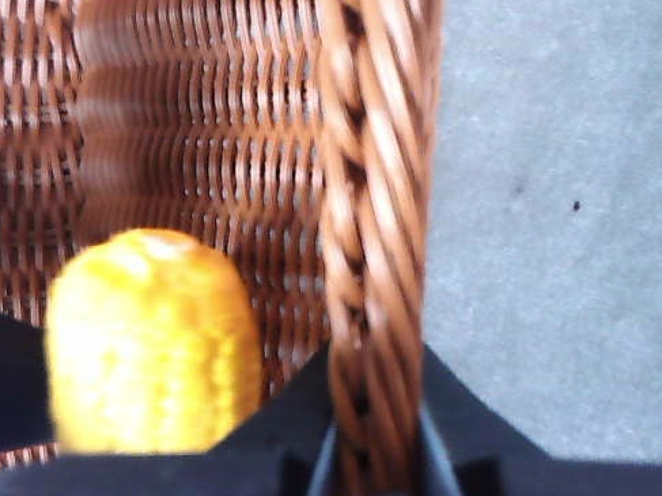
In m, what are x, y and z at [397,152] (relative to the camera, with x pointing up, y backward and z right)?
(0.013, -0.084, 0.009)

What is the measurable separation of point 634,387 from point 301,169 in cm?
15.2

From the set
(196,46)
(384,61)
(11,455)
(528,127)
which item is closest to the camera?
(384,61)

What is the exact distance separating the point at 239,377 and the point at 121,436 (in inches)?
1.10

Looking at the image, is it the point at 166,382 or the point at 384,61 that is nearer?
the point at 384,61

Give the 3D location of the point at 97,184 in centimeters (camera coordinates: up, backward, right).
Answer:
(2.3, -22.5, -8.3)

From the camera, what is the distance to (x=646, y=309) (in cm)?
22.4

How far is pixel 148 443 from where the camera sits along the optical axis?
0.143 meters

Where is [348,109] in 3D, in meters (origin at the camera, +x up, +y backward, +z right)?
(0.020, -0.086, 0.002)

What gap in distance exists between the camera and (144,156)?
8.23 inches

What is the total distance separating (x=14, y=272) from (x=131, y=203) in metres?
0.052

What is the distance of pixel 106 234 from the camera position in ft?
0.718

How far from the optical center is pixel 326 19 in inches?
3.36

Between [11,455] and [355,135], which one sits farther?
[11,455]

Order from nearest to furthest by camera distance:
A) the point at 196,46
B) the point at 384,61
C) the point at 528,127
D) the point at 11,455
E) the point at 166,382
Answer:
the point at 384,61 < the point at 166,382 < the point at 196,46 < the point at 11,455 < the point at 528,127

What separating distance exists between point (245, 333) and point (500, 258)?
0.136 meters

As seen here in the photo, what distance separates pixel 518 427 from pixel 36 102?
21.7 cm

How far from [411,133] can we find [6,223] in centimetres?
19.0

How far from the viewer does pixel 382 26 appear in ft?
0.266

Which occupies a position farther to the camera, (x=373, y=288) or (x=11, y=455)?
(x=11, y=455)

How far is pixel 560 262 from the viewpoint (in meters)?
0.240

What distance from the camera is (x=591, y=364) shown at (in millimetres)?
230

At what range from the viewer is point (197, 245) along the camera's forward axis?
157 mm
